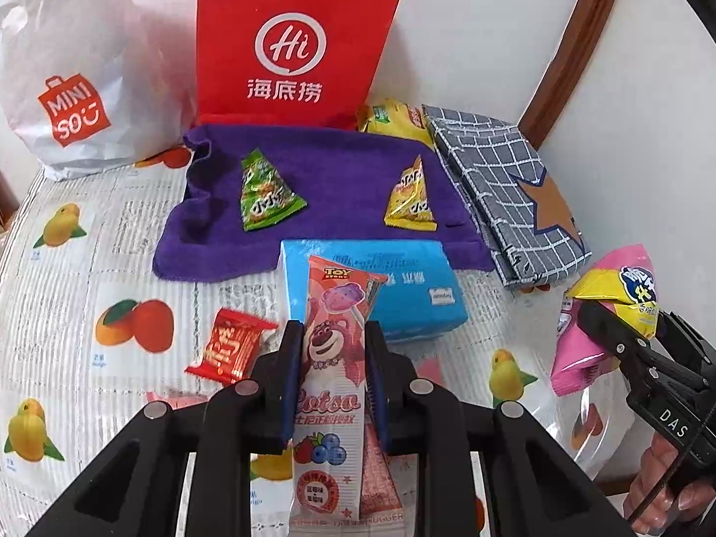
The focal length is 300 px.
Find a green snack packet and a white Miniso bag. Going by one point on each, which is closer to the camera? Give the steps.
Green snack packet: pixel (269, 201), depth ≈ 30.5 cm
White Miniso bag: pixel (100, 91), depth ≈ 22.6 cm
Compare the depths: 22.6 < 30.5
Answer: white Miniso bag
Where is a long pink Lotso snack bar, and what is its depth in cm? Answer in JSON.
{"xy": [330, 412], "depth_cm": 8.8}
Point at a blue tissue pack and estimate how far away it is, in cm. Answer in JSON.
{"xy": [420, 301], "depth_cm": 23.7}
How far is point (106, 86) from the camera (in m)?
0.22
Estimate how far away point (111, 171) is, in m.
0.32
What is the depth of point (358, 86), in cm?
35.1
